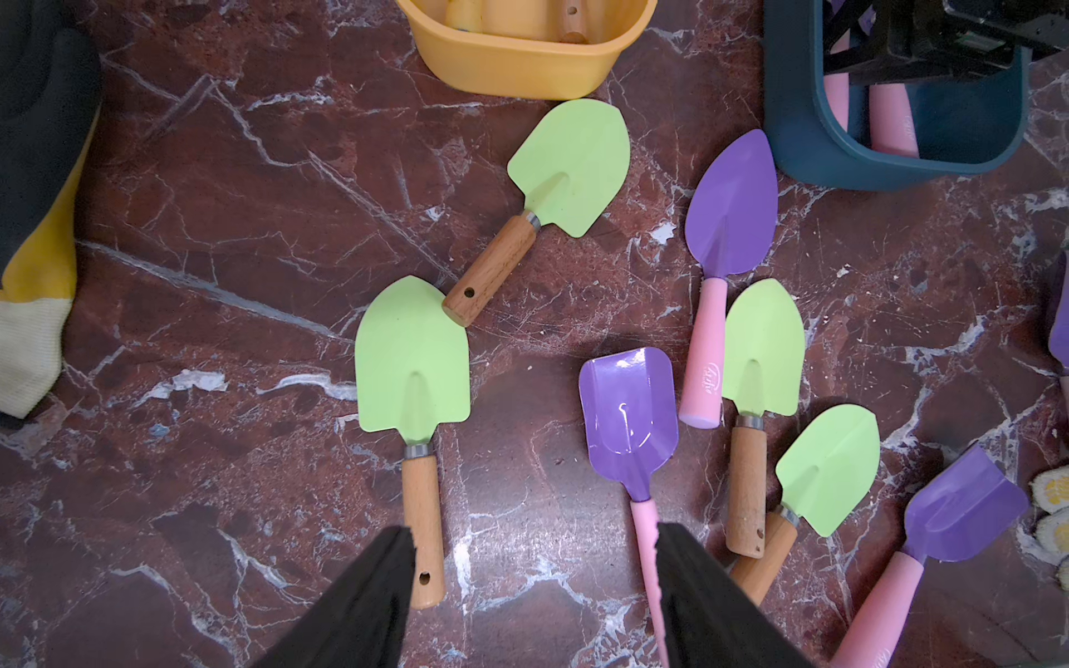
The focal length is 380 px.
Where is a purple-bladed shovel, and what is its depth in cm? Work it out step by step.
Pixel: (729, 228)
Opposite edges: (682, 393), (757, 129)
Size in the image = √((757 - 682)² + (393 - 129)²) = 274 px
True size ≈ 19.8 cm
Distance = focal length · true size / size in the image = 380 · 19.8 / 274 = 27.5 cm
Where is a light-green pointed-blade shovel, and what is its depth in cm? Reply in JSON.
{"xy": [413, 377], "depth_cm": 25.8}
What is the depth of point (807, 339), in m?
0.303
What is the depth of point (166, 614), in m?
0.234
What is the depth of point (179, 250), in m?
0.245
